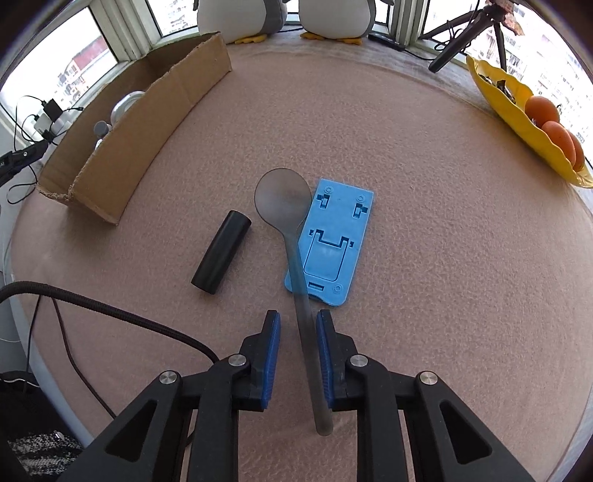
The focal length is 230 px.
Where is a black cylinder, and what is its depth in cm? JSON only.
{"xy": [222, 257], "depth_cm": 12.9}
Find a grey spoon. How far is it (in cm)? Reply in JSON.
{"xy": [292, 237], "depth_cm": 13.8}
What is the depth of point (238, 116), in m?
0.18
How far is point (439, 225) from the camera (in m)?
0.14
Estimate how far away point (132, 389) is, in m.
0.12
